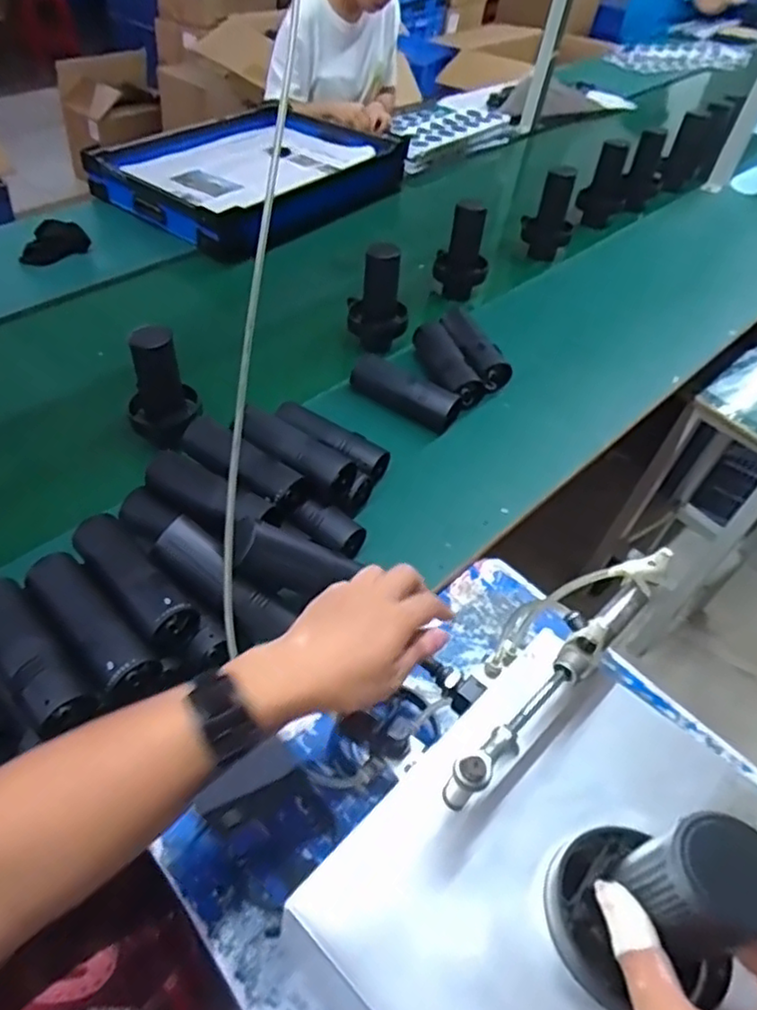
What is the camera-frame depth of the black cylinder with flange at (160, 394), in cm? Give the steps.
Edge pixels: (163, 326), (163, 448)
Actual size parallel to the image plane ≈ 15.6 cm
Size in the image = 448 − 326 = 122 px
Focal length ≈ 640 px
Distance from the camera = focal length × actual size / size in the image = 640 × 15.6 / 122 = 81.8 cm
